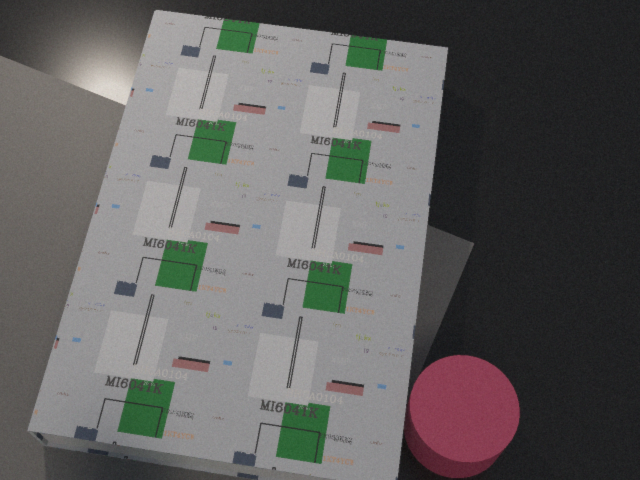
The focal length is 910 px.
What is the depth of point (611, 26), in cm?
55.7
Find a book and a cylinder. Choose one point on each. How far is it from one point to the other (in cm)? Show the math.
Book: at (253, 257), depth ≈ 45.2 cm
Cylinder: at (460, 416), depth ≈ 41.4 cm
Gap across the image ≈ 12.0 cm
Depth gap = 45.2 - 41.4 = 3.8 cm
Distance = √(gap across the image² + depth gap²) = √(12.0² + 3.8²) = 12.6 cm
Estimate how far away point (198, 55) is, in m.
0.507
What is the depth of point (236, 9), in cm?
56.0
